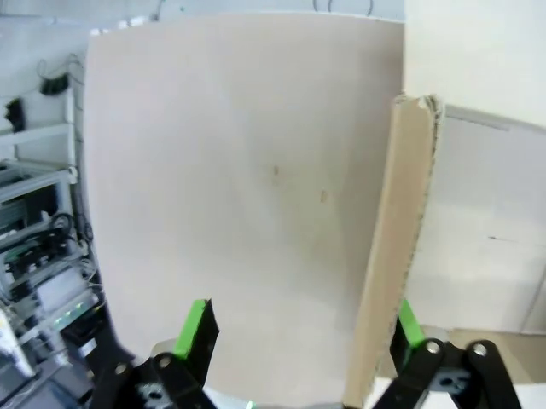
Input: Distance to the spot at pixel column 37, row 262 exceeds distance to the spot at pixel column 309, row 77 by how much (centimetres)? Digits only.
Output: 128.6
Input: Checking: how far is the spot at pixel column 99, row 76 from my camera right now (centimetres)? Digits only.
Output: 37.7
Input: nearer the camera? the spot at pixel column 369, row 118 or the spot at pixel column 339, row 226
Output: spot at pixel column 369, row 118
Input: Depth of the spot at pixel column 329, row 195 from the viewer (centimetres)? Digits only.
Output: 32.1
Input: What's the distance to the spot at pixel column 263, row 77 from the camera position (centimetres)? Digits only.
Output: 30.5
